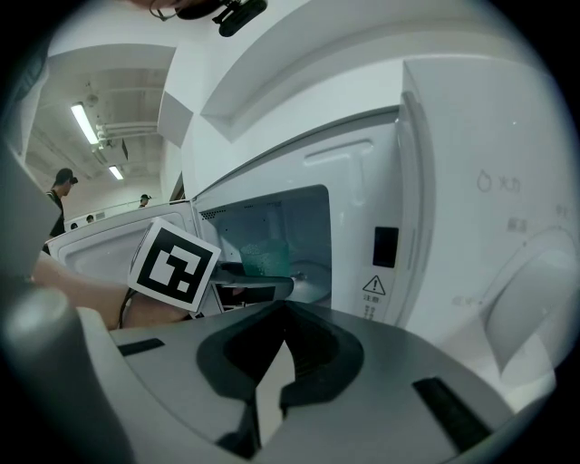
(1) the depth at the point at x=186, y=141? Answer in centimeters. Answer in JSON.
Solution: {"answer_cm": 56.0}
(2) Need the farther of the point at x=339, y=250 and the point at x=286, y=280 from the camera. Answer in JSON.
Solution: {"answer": "point at x=286, y=280"}
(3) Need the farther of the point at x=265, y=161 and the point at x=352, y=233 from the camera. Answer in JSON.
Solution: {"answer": "point at x=265, y=161"}
